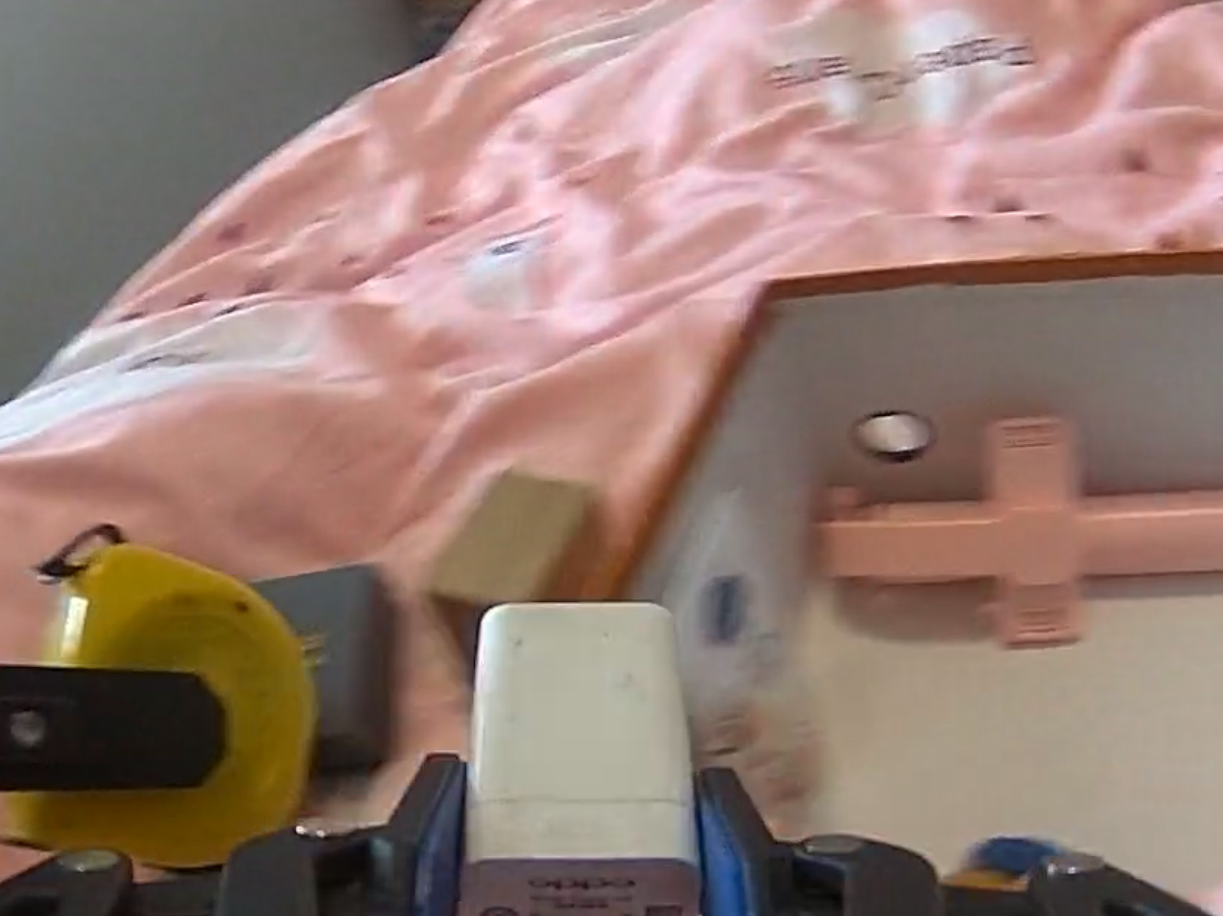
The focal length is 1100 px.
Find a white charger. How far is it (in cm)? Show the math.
Location: (578, 771)
Opposite edges: (468, 806), (694, 806)
Apparent size = 694 − 468 = 226 px
Actual size ≈ 2.7 cm
Distance from the camera = focal length × actual size / apparent size = 1100 × 2.7 / 226 = 13.1 cm
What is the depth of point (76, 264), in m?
1.599
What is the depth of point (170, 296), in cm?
69.9
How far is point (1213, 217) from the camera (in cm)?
41.1
